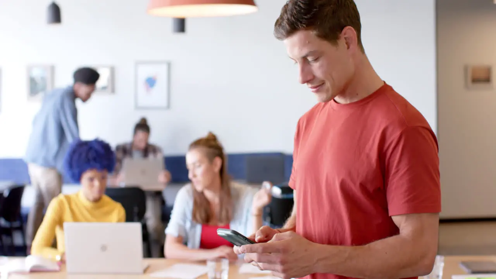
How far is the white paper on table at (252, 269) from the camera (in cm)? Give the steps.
Edge pixels: (238, 270), (270, 271)
Real size ≈ 15.8 cm
Apparent size = √((270 − 238)² + (271 − 270)²) = 32 px
Focal length ≈ 610 px
Depth = focal length × real size ÷ apparent size = 610 × 15.8 ÷ 32 = 301.2 cm
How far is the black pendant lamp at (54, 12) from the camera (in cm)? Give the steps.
Edge pixels: (53, 0), (54, 24)
Real size ≈ 25.6 cm
Apparent size = √((54 − 53)² + (24 − 0)²) = 24 px
Depth = focal length × real size ÷ apparent size = 610 × 25.6 ÷ 24 = 650.7 cm
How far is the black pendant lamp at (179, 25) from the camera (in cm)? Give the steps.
Edge pixels: (179, 17), (179, 33)
Real size ≈ 17.3 cm
Apparent size = 33 − 17 = 16 px
Depth = focal length × real size ÷ apparent size = 610 × 17.3 ÷ 16 = 659.6 cm
